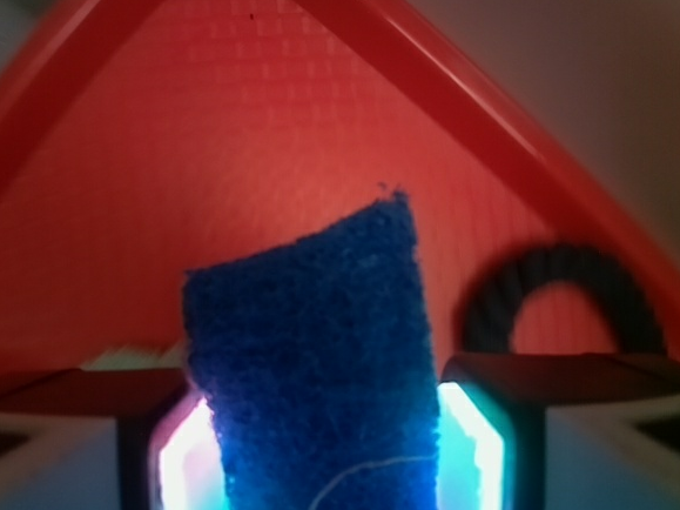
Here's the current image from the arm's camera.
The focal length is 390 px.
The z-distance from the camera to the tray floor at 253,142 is 132 millimetres.
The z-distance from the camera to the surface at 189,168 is 128 millimetres.
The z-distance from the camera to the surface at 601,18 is 153 millimetres.
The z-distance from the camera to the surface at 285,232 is 135 millimetres.
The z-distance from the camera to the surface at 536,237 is 153 millimetres.
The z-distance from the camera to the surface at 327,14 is 133 millimetres.
